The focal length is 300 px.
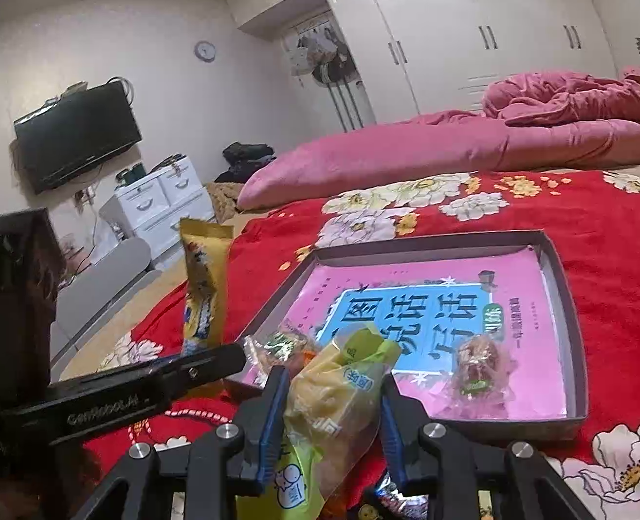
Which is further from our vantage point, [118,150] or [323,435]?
[118,150]

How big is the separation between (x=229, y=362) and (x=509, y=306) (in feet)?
0.785

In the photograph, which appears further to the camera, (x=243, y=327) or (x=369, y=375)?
(x=243, y=327)

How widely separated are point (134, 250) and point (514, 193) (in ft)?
4.897

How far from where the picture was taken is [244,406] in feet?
0.287

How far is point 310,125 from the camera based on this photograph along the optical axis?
3.431m

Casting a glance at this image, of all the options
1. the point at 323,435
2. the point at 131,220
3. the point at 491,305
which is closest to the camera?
the point at 323,435

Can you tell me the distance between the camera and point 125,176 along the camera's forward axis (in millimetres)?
1421

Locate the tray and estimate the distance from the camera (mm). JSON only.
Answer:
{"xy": [574, 346], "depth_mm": 148}

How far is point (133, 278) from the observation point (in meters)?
1.247

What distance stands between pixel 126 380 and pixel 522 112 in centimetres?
82.6

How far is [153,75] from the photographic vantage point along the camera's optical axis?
5.669 feet

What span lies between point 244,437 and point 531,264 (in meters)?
0.312

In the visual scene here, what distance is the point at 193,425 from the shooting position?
0.237 meters

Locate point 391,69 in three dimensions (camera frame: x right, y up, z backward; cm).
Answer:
(59.5, 170.6, -220.8)

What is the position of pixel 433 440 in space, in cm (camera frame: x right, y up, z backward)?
(3.0, -4.7, -6.5)

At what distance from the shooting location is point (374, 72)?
2280 millimetres

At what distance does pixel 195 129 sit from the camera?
82.85 inches

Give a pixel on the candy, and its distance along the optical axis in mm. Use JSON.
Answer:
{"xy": [477, 370], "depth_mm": 165}
